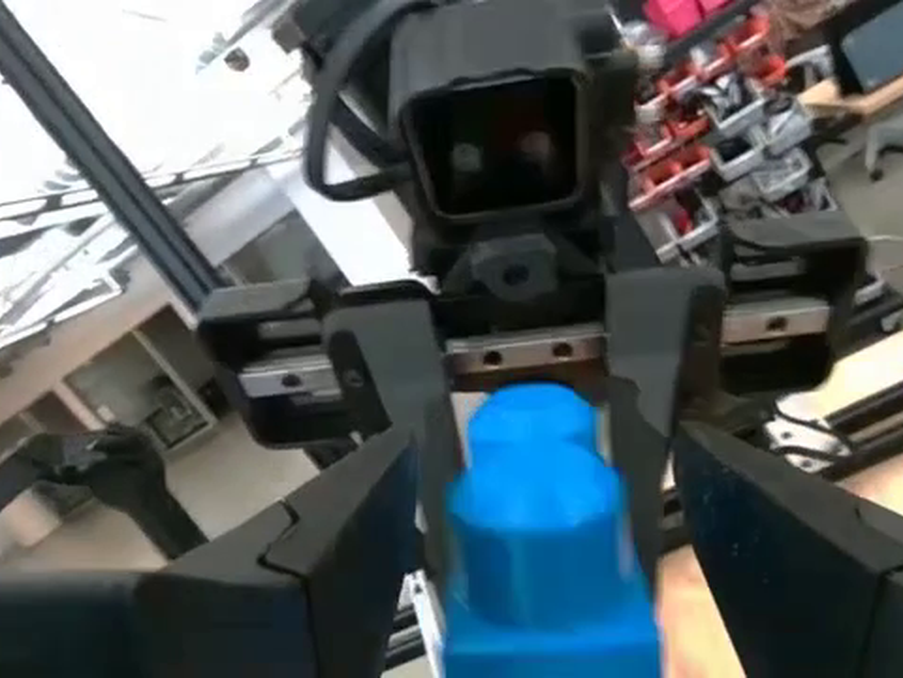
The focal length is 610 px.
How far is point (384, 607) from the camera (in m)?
0.083
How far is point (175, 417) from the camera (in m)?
4.614
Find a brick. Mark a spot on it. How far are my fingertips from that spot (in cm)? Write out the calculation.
Where the fingertips would meet: pixel (545, 446), depth ≈ 10.9 cm
Brick: pixel (535, 498), depth ≈ 8.9 cm
Ahead = object depth - fingertip depth = 8.9 - 10.9 = -2.0 cm
Right of the fingertips ≈ -0.3 cm
Down from the fingertips ≈ 0.4 cm
Distance = √(ahead² + right² + down²) = √((-2.0)² + (-0.3)² + 0.4²) = 2.1 cm
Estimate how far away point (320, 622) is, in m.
0.061
